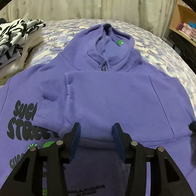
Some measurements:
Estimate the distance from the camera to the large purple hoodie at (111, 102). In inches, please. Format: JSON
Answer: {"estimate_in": 5.6}
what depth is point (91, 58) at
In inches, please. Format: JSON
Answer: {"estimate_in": 7.9}
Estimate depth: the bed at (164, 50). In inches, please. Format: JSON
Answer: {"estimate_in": 17.5}
